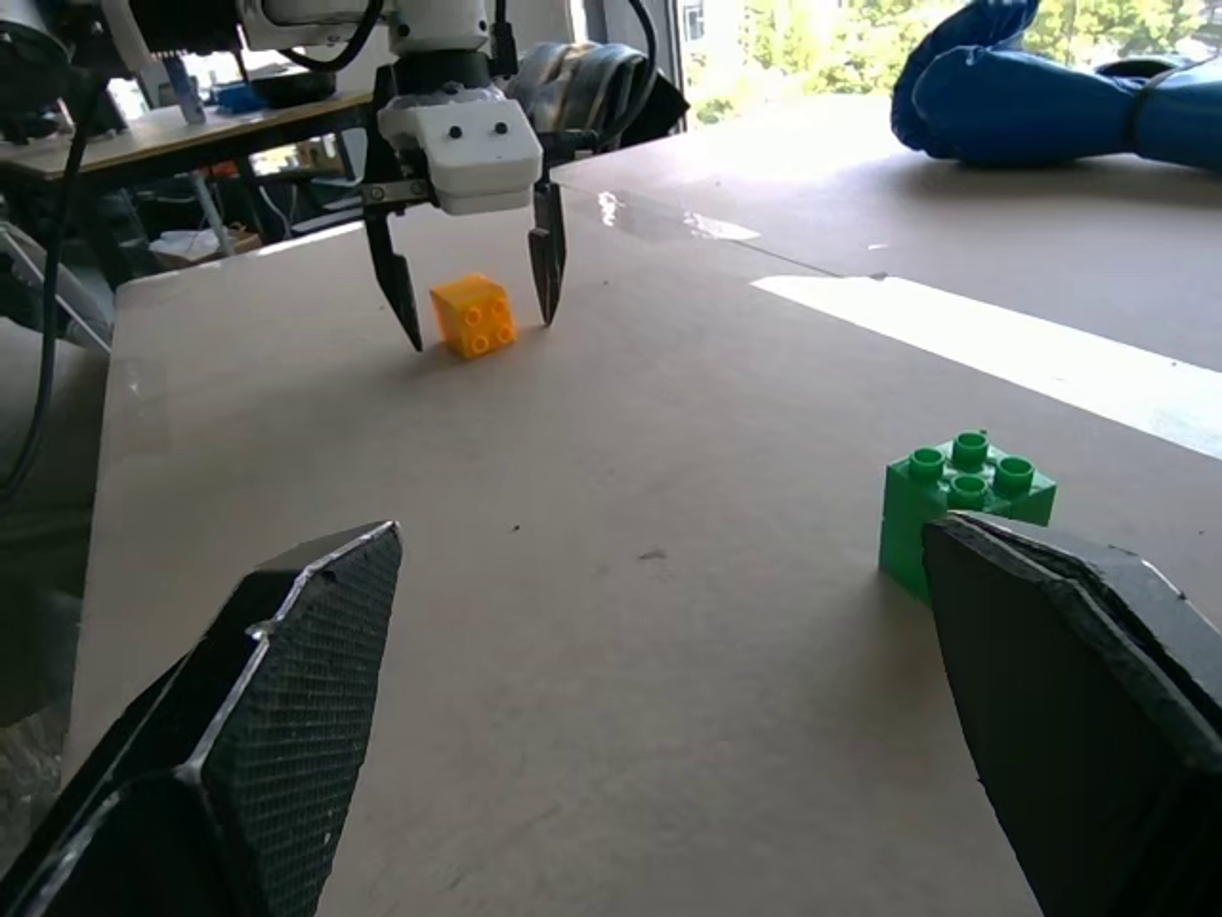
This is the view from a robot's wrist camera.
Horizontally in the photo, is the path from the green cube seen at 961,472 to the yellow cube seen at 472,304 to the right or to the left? Left.
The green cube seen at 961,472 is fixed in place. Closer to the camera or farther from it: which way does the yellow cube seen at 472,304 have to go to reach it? Closer.
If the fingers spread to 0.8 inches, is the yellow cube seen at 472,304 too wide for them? Yes.
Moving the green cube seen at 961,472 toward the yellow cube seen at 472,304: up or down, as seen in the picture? Up.
